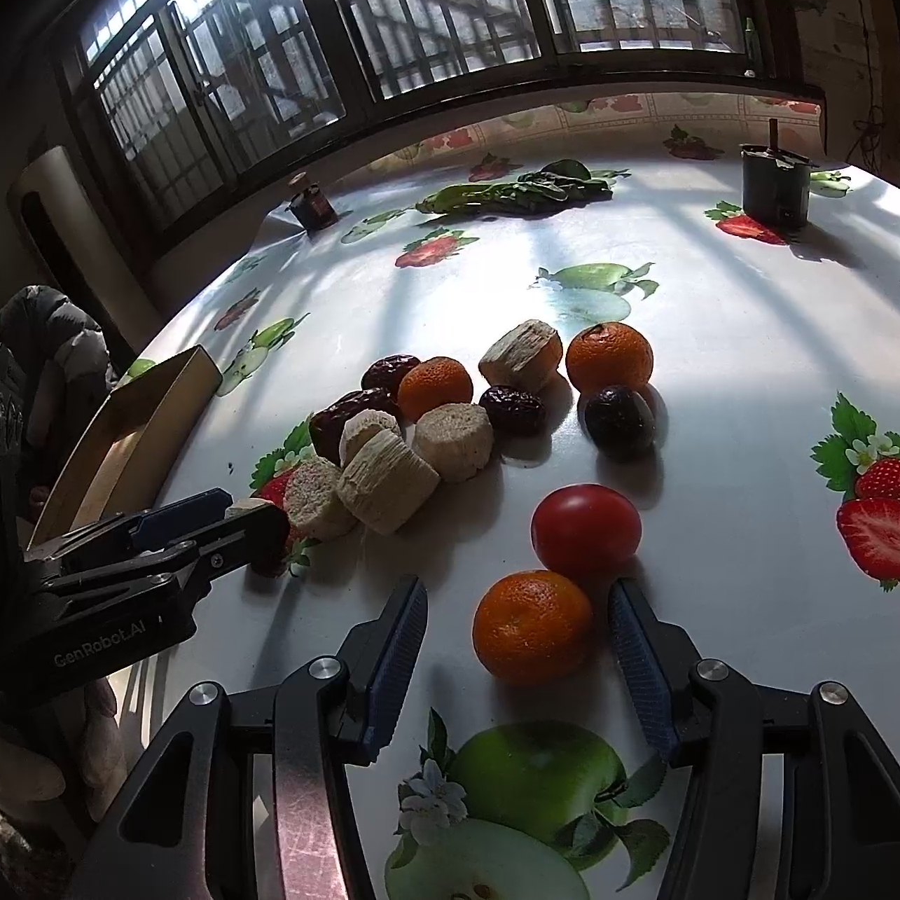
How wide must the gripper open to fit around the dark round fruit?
Roughly 24 millimeters.

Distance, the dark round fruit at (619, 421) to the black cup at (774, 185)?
~266 millimeters

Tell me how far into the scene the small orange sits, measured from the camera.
That's 102 millimeters.

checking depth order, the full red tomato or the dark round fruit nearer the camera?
Pretty sure it's the full red tomato.

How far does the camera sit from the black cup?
About 225 millimeters from the camera.

